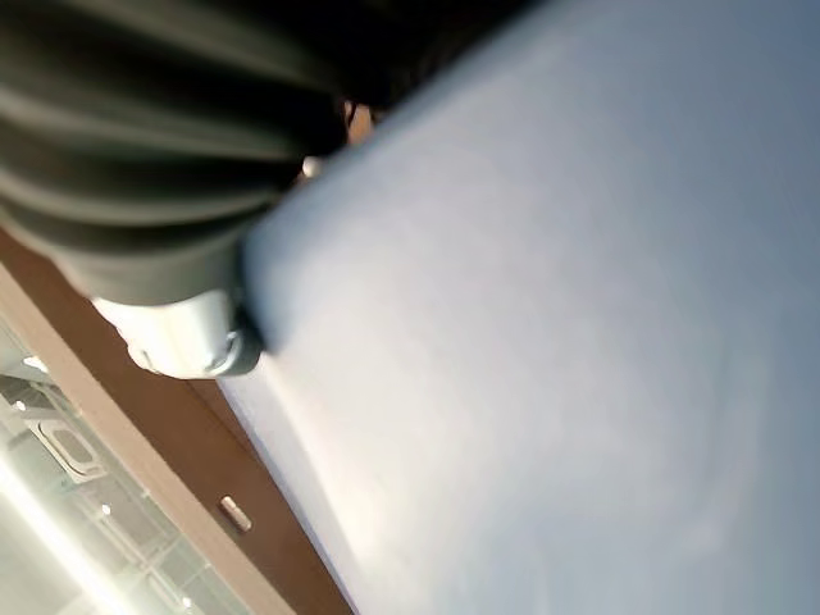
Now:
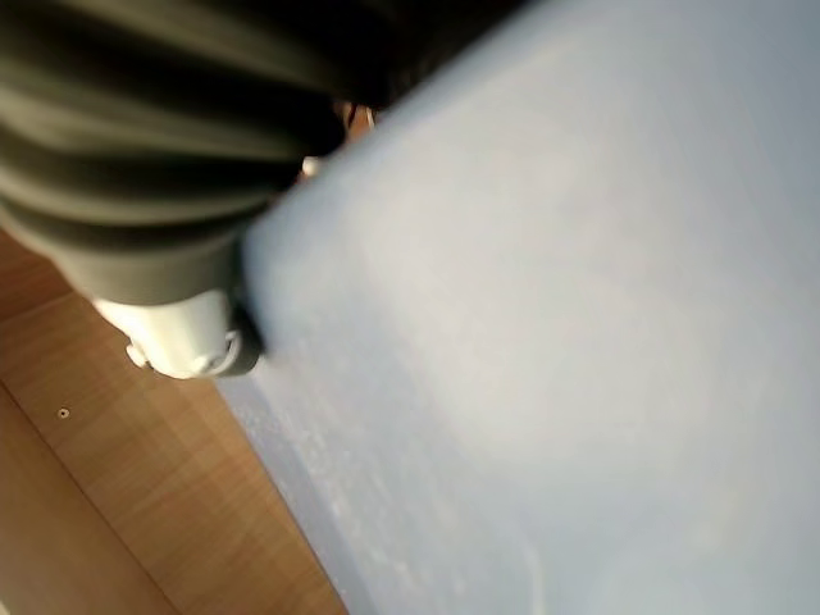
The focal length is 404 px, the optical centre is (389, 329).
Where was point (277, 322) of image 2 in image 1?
moved
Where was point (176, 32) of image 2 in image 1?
on the gripper
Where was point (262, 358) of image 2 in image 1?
on the gripper
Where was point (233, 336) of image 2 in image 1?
on the gripper
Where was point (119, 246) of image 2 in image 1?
on the gripper
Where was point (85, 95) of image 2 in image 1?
on the gripper
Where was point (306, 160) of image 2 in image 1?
on the gripper
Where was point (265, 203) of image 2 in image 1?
on the gripper
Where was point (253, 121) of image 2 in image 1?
on the gripper
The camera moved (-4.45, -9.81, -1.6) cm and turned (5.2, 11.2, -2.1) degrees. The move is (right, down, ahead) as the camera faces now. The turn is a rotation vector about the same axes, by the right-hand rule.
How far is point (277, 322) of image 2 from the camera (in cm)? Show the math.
In image 1: it moved, so can't triangulate
Depth by eye ~ 8.7 cm
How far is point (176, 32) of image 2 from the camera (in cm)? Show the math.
In image 1: it moves with the camera, so can't triangulate
Depth by eye ~ 4.4 cm
